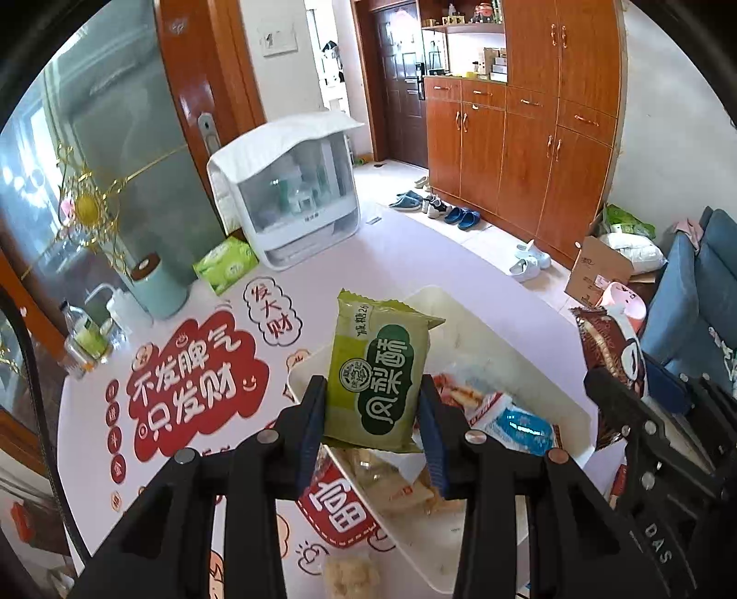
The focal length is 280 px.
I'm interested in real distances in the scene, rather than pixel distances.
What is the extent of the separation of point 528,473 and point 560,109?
1709 millimetres

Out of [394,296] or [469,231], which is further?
[469,231]

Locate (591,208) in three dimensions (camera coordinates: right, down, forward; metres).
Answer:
(1.252, -0.573, 1.126)

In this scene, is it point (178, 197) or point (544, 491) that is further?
point (178, 197)

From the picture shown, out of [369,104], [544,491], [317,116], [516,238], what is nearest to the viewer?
[544,491]

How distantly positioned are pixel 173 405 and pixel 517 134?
1938mm

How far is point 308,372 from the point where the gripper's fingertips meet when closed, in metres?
0.225

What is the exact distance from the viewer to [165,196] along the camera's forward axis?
50.0 cm

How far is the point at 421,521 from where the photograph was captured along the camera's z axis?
0.241 m

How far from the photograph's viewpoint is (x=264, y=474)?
0.205 ft

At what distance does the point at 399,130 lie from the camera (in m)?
2.643

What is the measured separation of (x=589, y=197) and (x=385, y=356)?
170.2 cm

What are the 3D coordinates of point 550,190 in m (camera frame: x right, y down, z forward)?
(1.085, -0.718, 1.304)

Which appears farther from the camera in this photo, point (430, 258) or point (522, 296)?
point (430, 258)

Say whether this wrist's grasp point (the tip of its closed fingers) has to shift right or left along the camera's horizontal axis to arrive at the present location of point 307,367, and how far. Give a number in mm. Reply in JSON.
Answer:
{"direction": "left", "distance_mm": 72}

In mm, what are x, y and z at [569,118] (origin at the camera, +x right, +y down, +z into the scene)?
(1054, -1008, 920)

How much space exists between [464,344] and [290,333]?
0.941ft

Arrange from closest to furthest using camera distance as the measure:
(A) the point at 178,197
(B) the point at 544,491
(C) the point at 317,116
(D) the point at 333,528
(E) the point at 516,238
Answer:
(B) the point at 544,491 → (D) the point at 333,528 → (C) the point at 317,116 → (A) the point at 178,197 → (E) the point at 516,238

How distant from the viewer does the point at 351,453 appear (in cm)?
28.7

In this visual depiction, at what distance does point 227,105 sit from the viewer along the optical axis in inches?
17.52

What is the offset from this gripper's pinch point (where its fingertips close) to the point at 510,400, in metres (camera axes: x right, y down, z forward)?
(0.150, 0.057, 0.128)

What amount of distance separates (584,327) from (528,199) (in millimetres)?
1790

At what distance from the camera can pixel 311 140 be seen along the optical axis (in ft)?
1.510

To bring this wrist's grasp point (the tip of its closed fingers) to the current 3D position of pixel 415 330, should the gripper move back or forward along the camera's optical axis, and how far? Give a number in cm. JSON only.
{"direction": "back", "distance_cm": 2.2}

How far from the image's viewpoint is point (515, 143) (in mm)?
1312

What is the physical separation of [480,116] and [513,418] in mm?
1852

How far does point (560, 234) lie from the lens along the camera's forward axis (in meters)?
1.401
